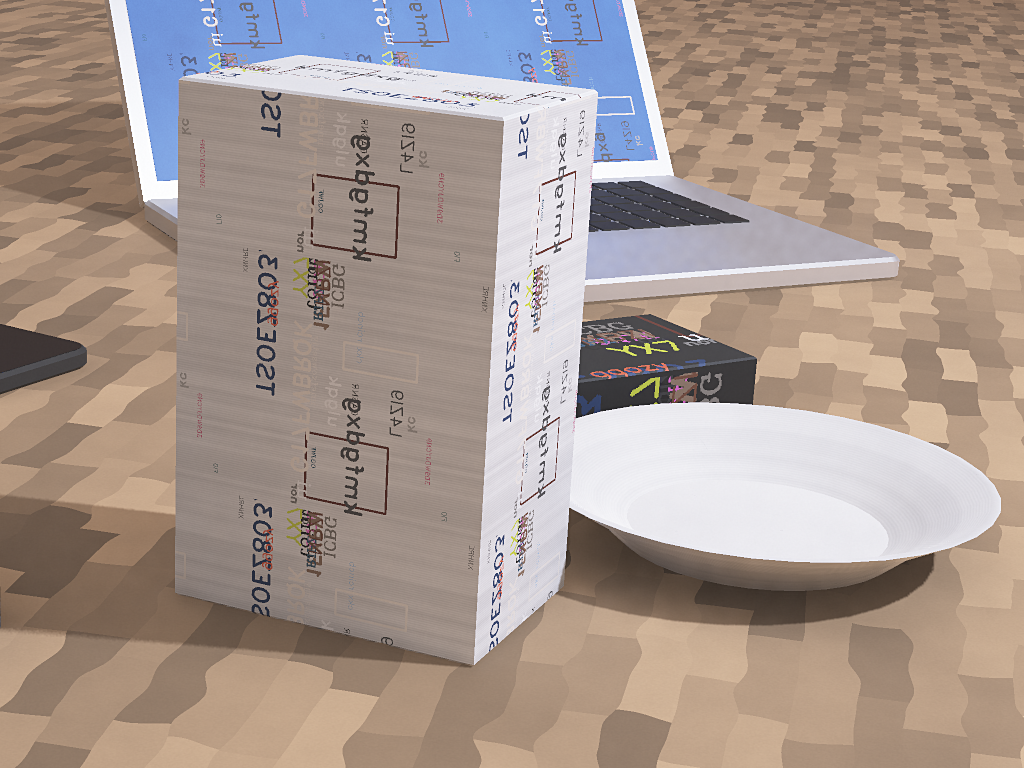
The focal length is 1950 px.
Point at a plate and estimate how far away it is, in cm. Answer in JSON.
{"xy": [772, 493], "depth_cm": 65.9}
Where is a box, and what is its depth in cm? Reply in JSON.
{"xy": [378, 346], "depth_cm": 51.1}
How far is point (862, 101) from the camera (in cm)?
160.6
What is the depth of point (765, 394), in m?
0.784
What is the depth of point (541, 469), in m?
0.546
